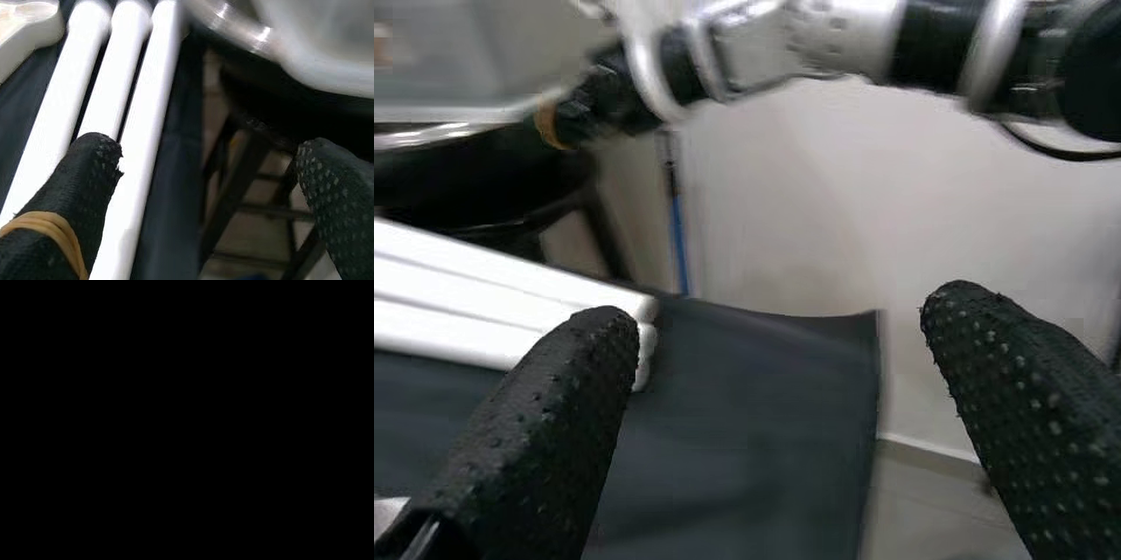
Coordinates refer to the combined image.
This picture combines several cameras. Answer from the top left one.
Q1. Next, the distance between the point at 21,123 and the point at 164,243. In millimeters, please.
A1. My estimate is 184mm.

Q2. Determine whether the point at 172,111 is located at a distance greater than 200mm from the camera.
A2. yes

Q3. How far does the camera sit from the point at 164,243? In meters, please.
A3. 0.227m or so.

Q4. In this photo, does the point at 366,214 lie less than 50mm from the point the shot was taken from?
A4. no

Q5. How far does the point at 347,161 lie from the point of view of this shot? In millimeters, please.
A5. That's 80mm.

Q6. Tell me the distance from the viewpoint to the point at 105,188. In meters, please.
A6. The depth is 0.081m.

